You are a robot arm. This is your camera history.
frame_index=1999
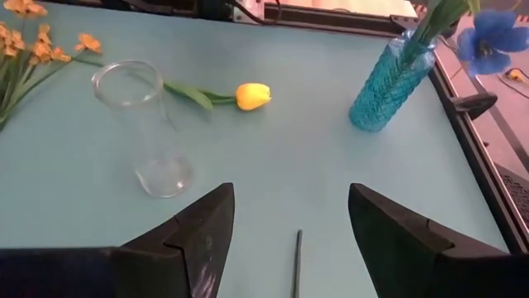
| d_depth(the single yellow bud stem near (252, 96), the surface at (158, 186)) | 4.7cm |
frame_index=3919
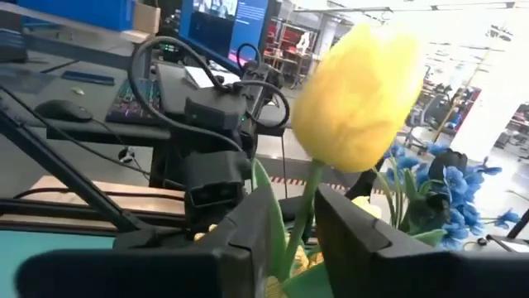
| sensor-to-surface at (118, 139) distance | 70.1cm |
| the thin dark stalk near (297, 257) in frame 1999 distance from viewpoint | 27.0cm |
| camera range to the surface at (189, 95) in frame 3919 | 27.0cm |
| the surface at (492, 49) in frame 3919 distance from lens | 355.1cm |
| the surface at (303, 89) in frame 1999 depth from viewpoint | 39.6cm |
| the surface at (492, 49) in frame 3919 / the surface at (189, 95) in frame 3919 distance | 469.3cm |
